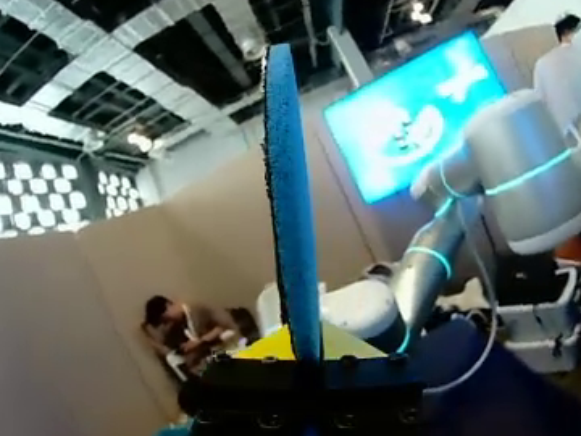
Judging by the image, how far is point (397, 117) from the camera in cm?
181.9

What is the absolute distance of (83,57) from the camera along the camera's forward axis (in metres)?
3.725

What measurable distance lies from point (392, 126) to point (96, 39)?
13.278 ft

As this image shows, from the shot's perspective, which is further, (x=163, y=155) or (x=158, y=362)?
(x=163, y=155)

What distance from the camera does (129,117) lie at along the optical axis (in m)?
6.106

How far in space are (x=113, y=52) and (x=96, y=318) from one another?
3.723 metres

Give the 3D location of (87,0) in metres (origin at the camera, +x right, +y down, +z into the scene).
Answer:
(-2.679, -2.684, 3.148)

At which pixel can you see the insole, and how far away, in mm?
[289,199], 79 mm

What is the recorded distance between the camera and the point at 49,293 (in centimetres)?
179.1

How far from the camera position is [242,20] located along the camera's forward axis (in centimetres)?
463.1

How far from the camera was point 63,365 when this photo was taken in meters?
1.659

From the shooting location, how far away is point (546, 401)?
0.446 meters

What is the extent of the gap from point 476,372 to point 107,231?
8.470 ft

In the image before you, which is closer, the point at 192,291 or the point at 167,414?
the point at 167,414

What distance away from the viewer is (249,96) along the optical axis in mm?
6913

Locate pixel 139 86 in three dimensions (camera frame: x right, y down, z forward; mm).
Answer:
(-2557, -2131, 5003)

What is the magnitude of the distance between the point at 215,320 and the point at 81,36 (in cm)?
382.9

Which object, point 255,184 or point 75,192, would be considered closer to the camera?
point 255,184
